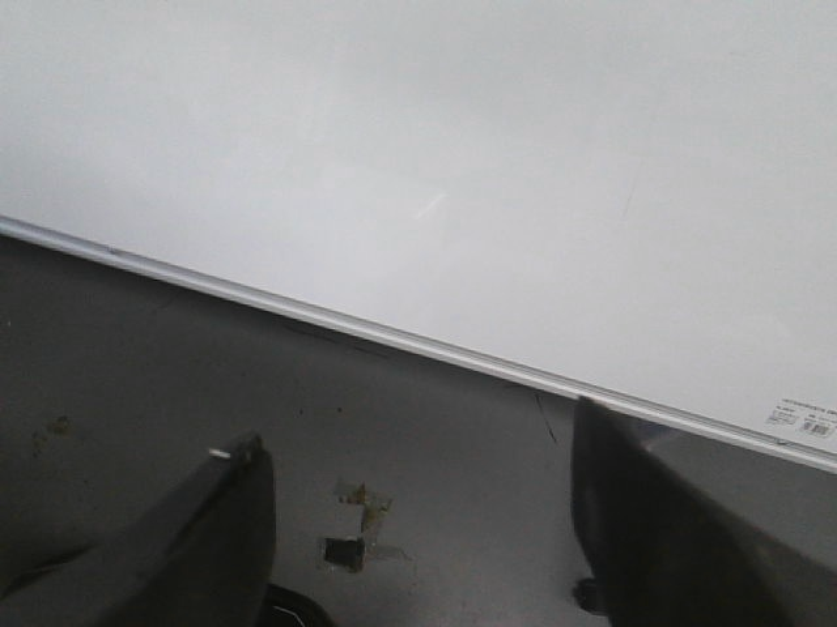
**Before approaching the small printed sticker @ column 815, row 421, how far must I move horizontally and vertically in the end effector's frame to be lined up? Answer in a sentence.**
To center the small printed sticker @ column 815, row 421 on the tool axis, the gripper moves 0.276 m right and 0.170 m down.

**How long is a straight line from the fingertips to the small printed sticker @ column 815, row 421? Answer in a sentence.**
Measured at the fingertips, my distance to the small printed sticker @ column 815, row 421 is 0.443 m.

